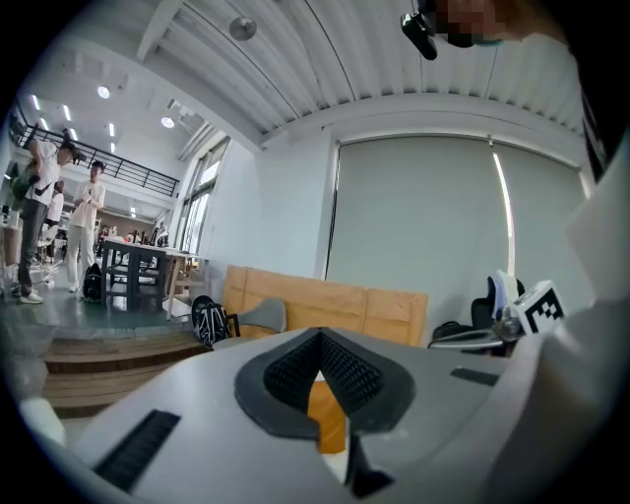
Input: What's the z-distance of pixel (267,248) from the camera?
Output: 149 cm
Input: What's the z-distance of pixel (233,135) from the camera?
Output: 149 cm
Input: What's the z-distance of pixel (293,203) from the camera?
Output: 143 cm
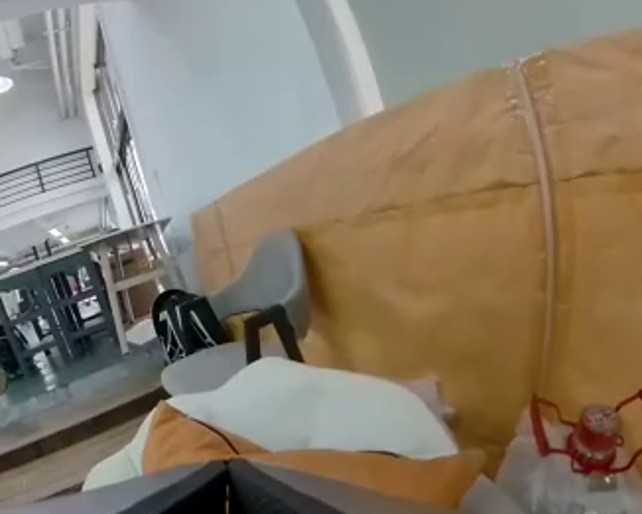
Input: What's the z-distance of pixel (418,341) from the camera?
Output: 75 cm
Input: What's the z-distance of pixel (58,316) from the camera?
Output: 148 cm
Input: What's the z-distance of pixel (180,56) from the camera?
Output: 130 cm
